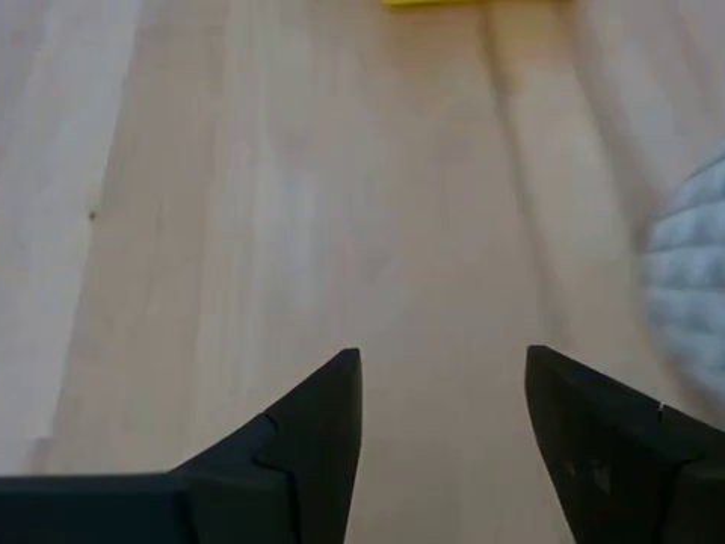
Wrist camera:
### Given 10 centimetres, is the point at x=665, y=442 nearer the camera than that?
Yes.

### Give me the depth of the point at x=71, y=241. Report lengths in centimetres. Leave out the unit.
21.5

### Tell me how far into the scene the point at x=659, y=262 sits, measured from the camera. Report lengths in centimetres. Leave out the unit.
19.1

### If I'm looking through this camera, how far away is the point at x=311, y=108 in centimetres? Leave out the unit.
25.1

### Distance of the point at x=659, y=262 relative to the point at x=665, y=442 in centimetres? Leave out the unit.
15.6

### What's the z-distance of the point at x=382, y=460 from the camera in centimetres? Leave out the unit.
18.0

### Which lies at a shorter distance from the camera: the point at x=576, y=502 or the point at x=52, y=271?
point at x=576, y=502

